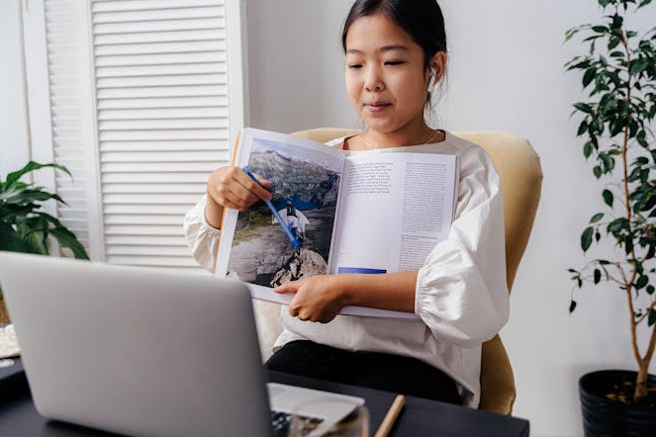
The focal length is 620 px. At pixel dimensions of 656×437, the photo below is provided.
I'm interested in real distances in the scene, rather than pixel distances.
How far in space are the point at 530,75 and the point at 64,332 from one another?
1.55 m

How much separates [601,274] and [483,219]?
0.93 meters

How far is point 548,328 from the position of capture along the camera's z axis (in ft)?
6.19

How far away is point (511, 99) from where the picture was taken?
1799mm

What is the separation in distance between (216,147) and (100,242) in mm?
489

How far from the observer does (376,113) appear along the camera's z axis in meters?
1.08

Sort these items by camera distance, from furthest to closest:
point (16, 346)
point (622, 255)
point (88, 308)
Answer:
point (622, 255)
point (16, 346)
point (88, 308)

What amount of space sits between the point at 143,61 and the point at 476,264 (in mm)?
1329

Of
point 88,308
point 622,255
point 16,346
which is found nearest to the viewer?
point 88,308

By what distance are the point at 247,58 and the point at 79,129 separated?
57 cm

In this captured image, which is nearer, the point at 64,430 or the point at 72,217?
the point at 64,430

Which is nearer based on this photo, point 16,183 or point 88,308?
point 88,308

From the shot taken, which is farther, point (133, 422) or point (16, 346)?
point (16, 346)

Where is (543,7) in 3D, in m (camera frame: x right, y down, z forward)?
(0.61, -0.60, 1.74)

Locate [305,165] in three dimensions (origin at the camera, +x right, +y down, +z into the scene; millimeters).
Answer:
(-35, -81, 950)

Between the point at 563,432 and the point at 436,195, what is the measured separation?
130cm

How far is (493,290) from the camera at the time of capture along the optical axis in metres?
0.94

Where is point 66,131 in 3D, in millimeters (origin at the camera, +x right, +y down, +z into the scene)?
(-813, -270, 1955)

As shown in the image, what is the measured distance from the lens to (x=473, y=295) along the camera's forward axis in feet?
2.93

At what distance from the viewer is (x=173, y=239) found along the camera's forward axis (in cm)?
192

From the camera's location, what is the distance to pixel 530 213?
118cm

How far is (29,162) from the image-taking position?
1896 millimetres

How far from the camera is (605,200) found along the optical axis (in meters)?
1.63
